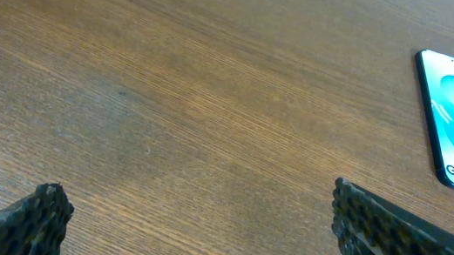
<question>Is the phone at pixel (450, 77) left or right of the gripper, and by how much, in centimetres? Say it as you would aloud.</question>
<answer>right by twenty-six centimetres</answer>
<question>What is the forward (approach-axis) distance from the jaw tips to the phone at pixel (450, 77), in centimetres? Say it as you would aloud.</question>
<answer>twenty centimetres</answer>
